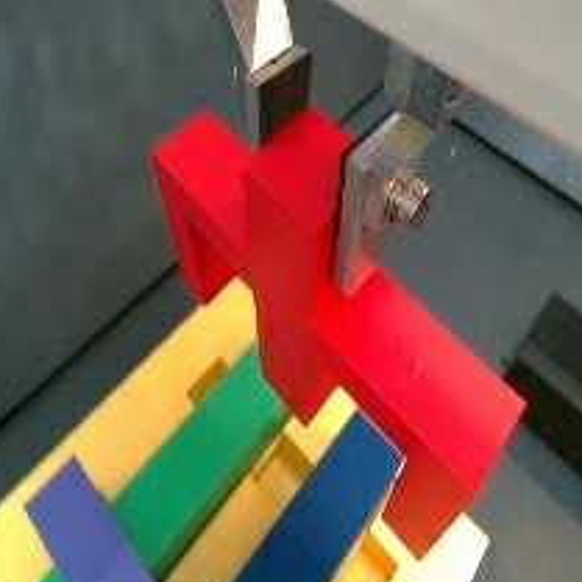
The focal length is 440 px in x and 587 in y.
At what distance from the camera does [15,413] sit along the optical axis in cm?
34.2

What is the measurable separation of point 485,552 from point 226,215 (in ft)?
0.90

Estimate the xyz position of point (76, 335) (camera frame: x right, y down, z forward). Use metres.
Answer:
(-0.180, 0.028, 0.362)

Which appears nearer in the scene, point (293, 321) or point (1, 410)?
point (293, 321)

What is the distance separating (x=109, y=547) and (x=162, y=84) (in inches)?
12.14

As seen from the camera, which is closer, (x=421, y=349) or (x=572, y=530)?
(x=421, y=349)

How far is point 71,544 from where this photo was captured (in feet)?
0.69

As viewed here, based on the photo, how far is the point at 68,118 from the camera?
359 mm

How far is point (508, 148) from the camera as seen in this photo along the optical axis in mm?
524

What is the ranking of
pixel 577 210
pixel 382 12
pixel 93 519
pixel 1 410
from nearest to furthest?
pixel 382 12
pixel 93 519
pixel 1 410
pixel 577 210

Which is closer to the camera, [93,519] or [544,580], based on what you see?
[93,519]

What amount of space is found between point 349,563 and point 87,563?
16.0 cm

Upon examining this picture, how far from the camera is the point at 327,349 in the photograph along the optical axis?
0.14 meters

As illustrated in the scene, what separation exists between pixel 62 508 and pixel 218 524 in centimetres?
8.7

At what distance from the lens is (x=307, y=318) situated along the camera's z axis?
0.477 ft

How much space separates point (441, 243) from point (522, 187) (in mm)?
132

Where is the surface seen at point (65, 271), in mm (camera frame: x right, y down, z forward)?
(-187, -12, 358)

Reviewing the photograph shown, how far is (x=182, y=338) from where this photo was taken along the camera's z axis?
321 millimetres

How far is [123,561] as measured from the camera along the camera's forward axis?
0.587 feet

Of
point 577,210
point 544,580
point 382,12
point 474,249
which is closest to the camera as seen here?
point 382,12

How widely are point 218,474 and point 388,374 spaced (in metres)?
0.14

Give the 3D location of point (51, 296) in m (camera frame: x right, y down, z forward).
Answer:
(-0.195, 0.003, 0.352)

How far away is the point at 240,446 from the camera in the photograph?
25.6 cm
